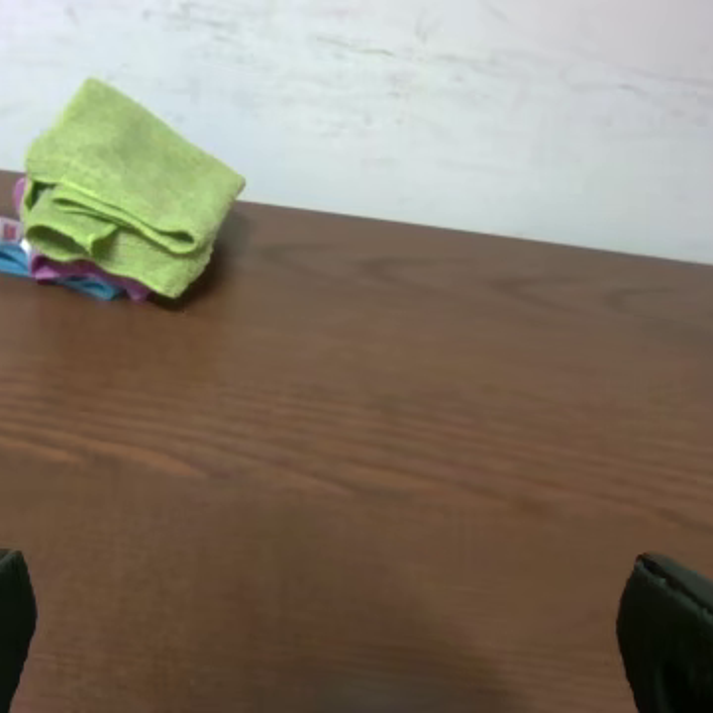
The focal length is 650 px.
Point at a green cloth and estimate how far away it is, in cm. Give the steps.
Pixel: (129, 197)
Edge pixels: (36, 142), (209, 257)
Apparent size = √((209 − 36)² + (257 − 142)²) = 208 px
Physical size ≈ 13.3 cm
Depth = focal length × physical size / apparent size = 650 × 13.3 / 208 = 41.6 cm
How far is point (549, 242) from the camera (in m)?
0.641
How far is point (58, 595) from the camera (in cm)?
26.1
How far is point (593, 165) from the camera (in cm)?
60.1
